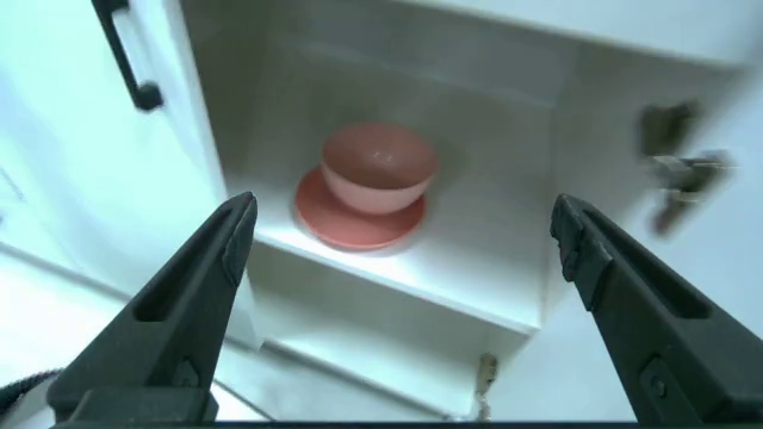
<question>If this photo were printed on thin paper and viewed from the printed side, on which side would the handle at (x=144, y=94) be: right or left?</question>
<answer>left</answer>
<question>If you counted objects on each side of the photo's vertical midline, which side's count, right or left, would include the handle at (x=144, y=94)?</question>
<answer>left</answer>
